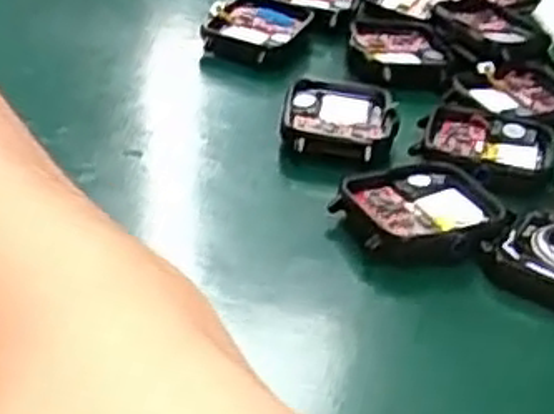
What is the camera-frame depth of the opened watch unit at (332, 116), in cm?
33.4
